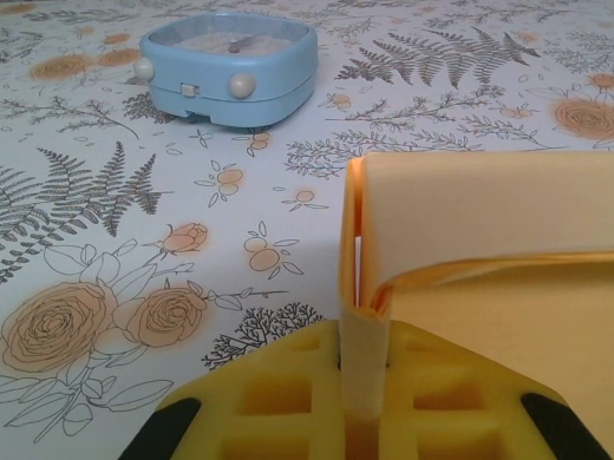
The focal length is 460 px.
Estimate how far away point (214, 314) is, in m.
0.175
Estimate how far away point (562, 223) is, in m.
0.066
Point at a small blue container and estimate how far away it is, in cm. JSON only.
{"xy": [237, 70], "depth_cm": 23.3}
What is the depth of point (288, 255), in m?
0.197
